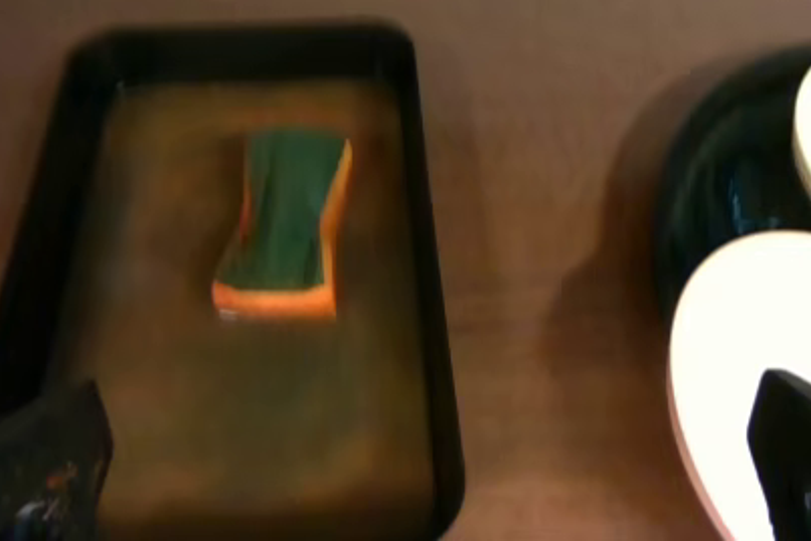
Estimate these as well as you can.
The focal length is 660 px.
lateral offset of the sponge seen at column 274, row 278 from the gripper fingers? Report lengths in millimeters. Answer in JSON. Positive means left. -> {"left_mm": 71}
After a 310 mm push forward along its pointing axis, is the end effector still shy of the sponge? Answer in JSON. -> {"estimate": false}
